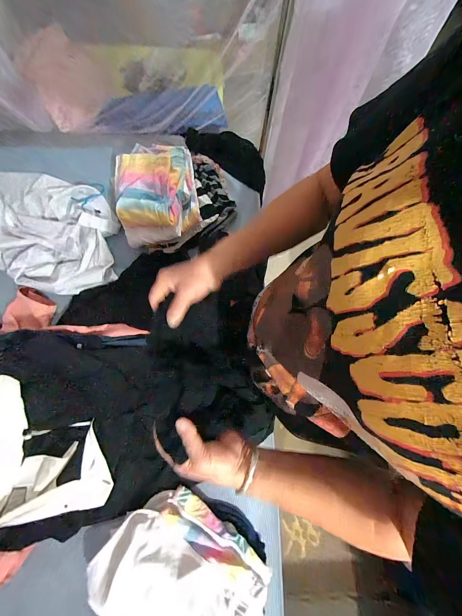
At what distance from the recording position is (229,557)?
1.590ft

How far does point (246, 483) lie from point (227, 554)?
361 mm

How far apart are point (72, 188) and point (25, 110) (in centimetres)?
35.3

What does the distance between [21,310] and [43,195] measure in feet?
1.188

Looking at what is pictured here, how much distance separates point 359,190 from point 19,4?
3.627 ft

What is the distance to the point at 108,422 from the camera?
579mm

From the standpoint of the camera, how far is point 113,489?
54.7 centimetres

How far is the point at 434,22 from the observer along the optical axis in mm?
278

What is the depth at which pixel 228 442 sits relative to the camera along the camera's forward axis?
30.8 centimetres

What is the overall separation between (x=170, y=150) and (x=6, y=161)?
53.6 cm

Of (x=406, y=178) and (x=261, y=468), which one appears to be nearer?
(x=406, y=178)

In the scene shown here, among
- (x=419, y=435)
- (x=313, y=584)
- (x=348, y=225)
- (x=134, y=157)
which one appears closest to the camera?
(x=419, y=435)

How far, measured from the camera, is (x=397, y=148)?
171 millimetres

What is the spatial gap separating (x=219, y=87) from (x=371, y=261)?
1.103 metres

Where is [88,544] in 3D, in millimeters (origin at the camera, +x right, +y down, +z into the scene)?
(-319, 529, 530)

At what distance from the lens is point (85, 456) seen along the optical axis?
557 millimetres

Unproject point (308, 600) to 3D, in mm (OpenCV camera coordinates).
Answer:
(307, 1167, 946)

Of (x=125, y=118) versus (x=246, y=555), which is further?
(x=125, y=118)

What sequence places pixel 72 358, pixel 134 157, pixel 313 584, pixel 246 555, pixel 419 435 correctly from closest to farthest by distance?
pixel 419 435, pixel 246 555, pixel 72 358, pixel 134 157, pixel 313 584

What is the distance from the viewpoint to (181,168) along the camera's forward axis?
64.8cm

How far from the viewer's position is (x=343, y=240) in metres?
0.172

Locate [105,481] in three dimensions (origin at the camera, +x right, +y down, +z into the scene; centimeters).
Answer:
(-28.9, 40.0, 54.6)
